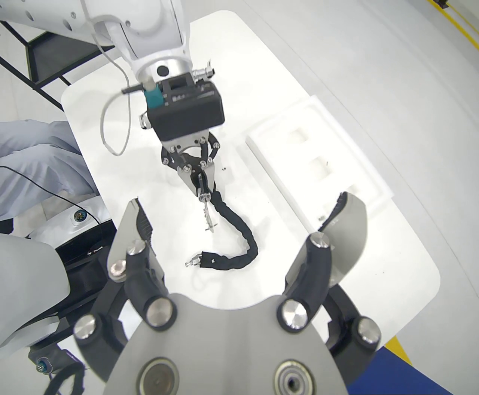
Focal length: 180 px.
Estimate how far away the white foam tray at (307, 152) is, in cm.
44.4
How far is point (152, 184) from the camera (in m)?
0.436
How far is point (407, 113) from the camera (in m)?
1.165
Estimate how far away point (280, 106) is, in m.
0.476
